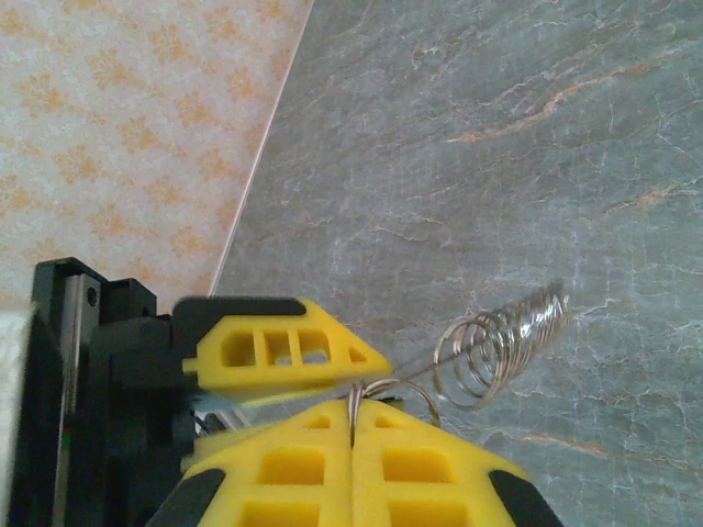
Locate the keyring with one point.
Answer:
[423, 390]

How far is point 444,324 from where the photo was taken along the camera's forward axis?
37.3cm

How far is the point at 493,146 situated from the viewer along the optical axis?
1.234ft

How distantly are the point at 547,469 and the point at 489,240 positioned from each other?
0.570 ft

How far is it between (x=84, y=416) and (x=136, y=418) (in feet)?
0.04

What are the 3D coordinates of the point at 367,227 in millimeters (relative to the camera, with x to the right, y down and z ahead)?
(12, -35, 469)

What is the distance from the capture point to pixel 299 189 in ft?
1.91

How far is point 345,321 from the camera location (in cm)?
46.1

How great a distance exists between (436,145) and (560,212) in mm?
148

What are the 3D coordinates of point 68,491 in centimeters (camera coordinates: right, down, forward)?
(-6.8, 5.5, 10.0)

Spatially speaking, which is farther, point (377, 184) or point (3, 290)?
point (3, 290)

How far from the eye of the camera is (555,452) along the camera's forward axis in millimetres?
288

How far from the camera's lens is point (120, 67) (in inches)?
24.11

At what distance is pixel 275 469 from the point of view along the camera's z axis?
0.07 metres

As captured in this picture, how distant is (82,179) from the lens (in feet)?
2.04

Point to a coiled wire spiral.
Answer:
(500, 340)

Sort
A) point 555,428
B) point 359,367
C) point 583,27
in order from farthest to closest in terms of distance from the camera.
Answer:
point 583,27, point 555,428, point 359,367

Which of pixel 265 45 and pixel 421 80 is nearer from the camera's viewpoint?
pixel 421 80

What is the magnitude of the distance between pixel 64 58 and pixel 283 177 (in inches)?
12.95
